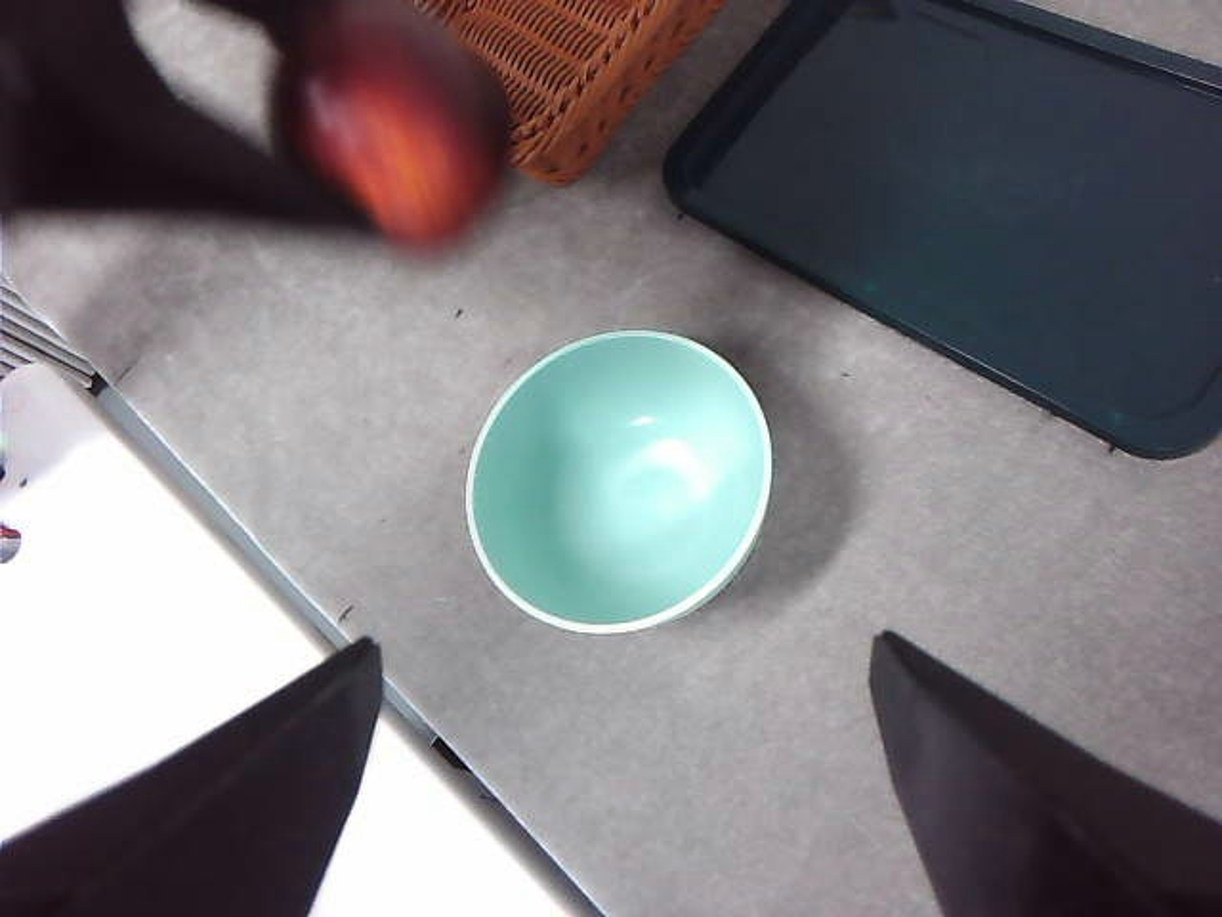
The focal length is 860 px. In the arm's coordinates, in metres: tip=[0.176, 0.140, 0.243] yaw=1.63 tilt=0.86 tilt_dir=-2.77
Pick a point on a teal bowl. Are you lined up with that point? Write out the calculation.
Teal bowl: at (621, 469)
Going straight down, the gripper lands at: (826, 782)
Gap right in the picture: about -0.077 m
Gap up in the picture: about 0.132 m
Picture right, in the arm's axes = (cos(yaw), sin(yaw)) = (cos(1.63), sin(1.63)) = (-0.059, 0.998)
Picture up, in the arm's axes = (-sin(yaw), cos(yaw)) = (-0.998, -0.059)
Move = gap right * picture right + gap up * picture up = -0.077 * (-0.059, 0.998) + 0.132 * (-0.998, -0.059) = (-0.127, -0.085) m
Goal = tip + move = (0.176, 0.140) + (-0.127, -0.085) = (0.049, 0.055) m
Length of the move = sqrt((-0.127)^2 + (-0.085)^2) = 0.153 m
Lined up (within 0.02 m)? 0.153 >= 0.02, so no
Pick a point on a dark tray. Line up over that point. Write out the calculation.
Dark tray: at (990, 172)
Going straight down, the gripper lands at: (826, 782)
Gap right in the picture: about 0.094 m
Gap up in the picture: about 0.246 m
Picture right, in the arm's axes = (cos(yaw), sin(yaw)) = (cos(1.63), sin(1.63)) = (-0.059, 0.998)
Picture up, in the arm's axes = (-sin(yaw), cos(yaw)) = (-0.998, -0.059)
Move = gap right * picture right + gap up * picture up = 0.094 * (-0.059, 0.998) + 0.246 * (-0.998, -0.059) = (-0.251, 0.079) m
Goal = tip + move = (0.176, 0.140) + (-0.251, 0.079) = (-0.075, 0.219) m
Length of the move = sqrt((-0.251)^2 + 0.079^2) = 0.263 m
Lined up to begin with (within 0.02 m)? 0.263 >= 0.02, so no
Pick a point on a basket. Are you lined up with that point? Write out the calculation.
Basket: at (596, 62)
Going straight down, the gripper lands at: (826, 782)
Gap right in the picture: about -0.065 m
Gap up in the picture: about 0.297 m
Picture right, in the arm's axes = (cos(yaw), sin(yaw)) = (cos(1.63), sin(1.63)) = (-0.059, 0.998)
Picture up, in the arm's axes = (-sin(yaw), cos(yaw)) = (-0.998, -0.059)
Move = gap right * picture right + gap up * picture up = -0.065 * (-0.059, 0.998) + 0.297 * (-0.998, -0.059) = (-0.293, -0.082) m
Goal = tip + move = (0.176, 0.140) + (-0.293, -0.082) = (-0.117, 0.058) m
Length of the move = sqrt((-0.293)^2 + (-0.082)^2) = 0.304 m
Lined up (within 0.02 m)? 0.304 >= 0.02, so no
